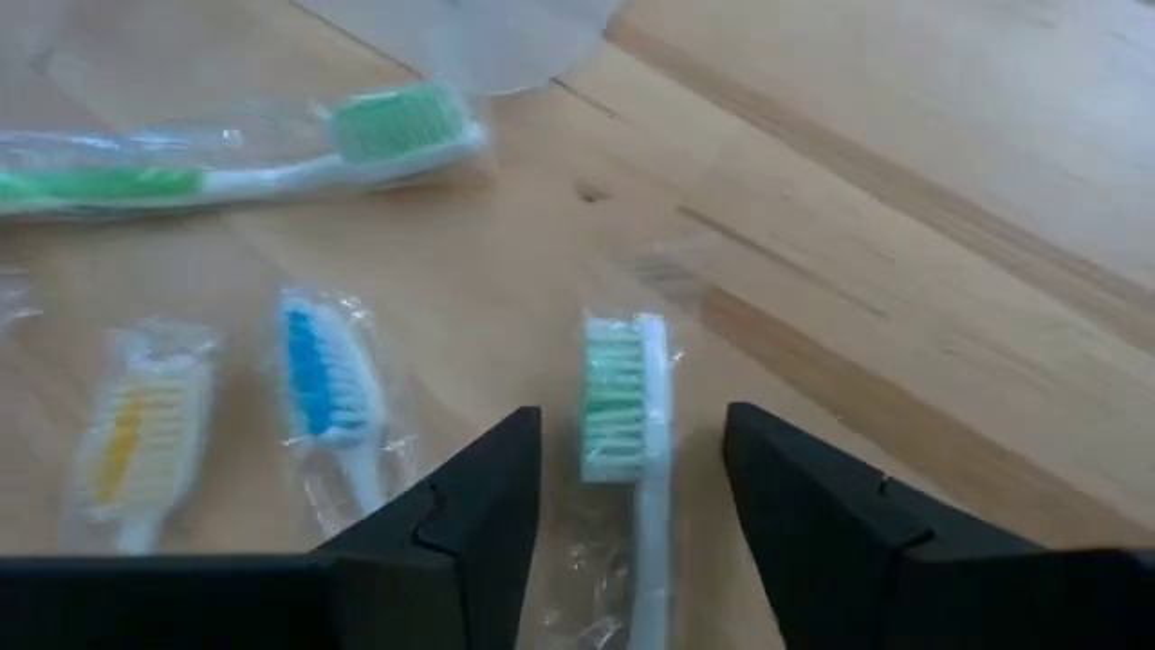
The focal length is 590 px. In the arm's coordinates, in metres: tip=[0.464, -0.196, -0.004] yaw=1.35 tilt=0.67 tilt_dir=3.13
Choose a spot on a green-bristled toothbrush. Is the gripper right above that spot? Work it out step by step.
Green-bristled toothbrush: at (625, 401)
Where the gripper would land: (645, 423)
Offset right in the picture ≈ -0.003 m
Offset up in the picture ≈ 0.002 m
Picture right, in the arm's axes = (cos(yaw), sin(yaw)) = (cos(1.35), sin(1.35)) = (0.219, 0.976)
Picture up, in the arm's axes = (-sin(yaw), cos(yaw)) = (-0.976, 0.219)
Move = offset right × picture right + offset up × picture up = -0.003 × (0.219, 0.976) + 0.002 × (-0.976, 0.219) = (-0.003, -0.002) m
New position = tip + move = (0.464, -0.196) + (-0.003, -0.002) = (0.461, -0.198) m
Distance to move = √((-0.003)² + (-0.002)²) = 0.004 m
Lined up (within 0.02 m)? 0.004 < 0.02, so yes
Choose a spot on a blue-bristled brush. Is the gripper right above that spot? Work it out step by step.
Blue-bristled brush: at (329, 383)
Where the gripper would land: (645, 423)
Offset right in the picture ≈ -0.056 m
Offset up in the picture ≈ 0.007 m
Picture right, in the arm's axes = (cos(yaw), sin(yaw)) = (cos(1.35), sin(1.35)) = (0.219, 0.976)
Picture up, in the arm's axes = (-sin(yaw), cos(yaw)) = (-0.976, 0.219)
Move = offset right × picture right + offset up × picture up = -0.056 × (0.219, 0.976) + 0.007 × (-0.976, 0.219) = (-0.019, -0.053) m
New position = tip + move = (0.464, -0.196) + (-0.019, -0.053) = (0.445, -0.249) m
Distance to move = √((-0.019)² + (-0.053)²) = 0.056 m
Lined up (within 0.02 m)? 0.056 ≥ 0.02, so no
